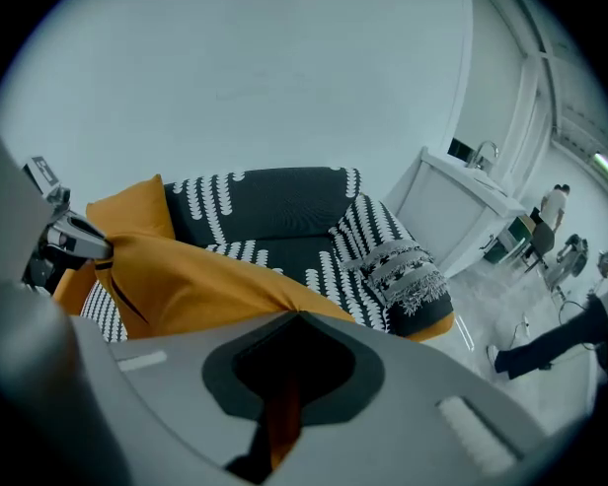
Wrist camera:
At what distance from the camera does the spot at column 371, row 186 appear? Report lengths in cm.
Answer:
71.3 cm.
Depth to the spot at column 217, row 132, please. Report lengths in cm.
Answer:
42.4 cm.
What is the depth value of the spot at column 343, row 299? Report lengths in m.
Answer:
0.470 m.
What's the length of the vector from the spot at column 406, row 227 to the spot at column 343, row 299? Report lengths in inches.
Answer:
26.8 in.
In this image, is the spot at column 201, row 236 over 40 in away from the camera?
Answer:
No.
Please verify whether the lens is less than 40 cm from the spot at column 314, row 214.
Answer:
No.
